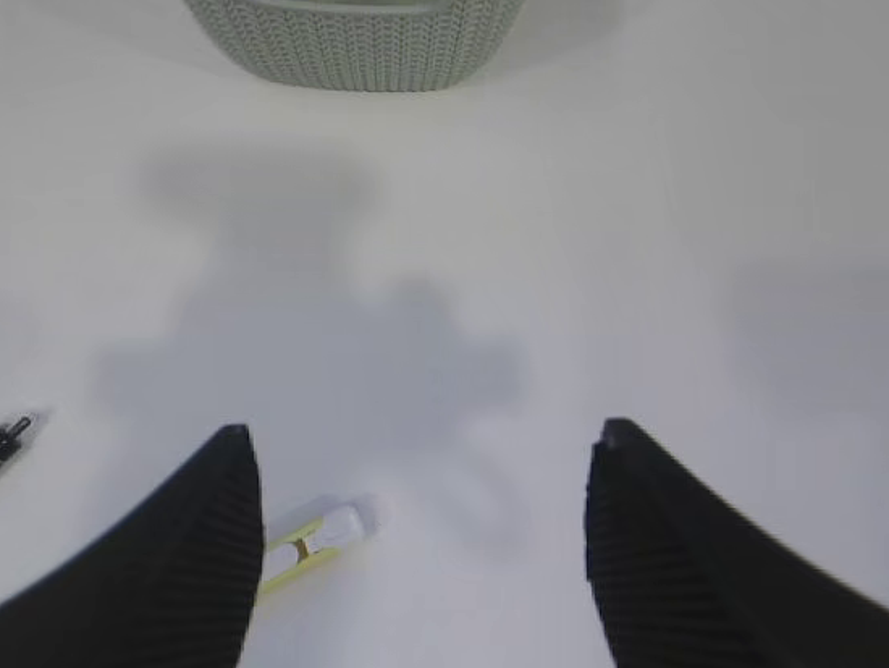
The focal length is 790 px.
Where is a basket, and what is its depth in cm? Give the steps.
Pixel: (401, 29)
Edge pixels: (188, 6), (521, 6)
Size in pixels = 521 - 188 = 333 px
Physical size ~ 12.9 cm
Distance = focal length * physical size / size in pixels = 790 * 12.9 / 333 = 30.6 cm
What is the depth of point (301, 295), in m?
0.33
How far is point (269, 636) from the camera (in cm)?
28.8
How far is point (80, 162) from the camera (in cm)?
34.6
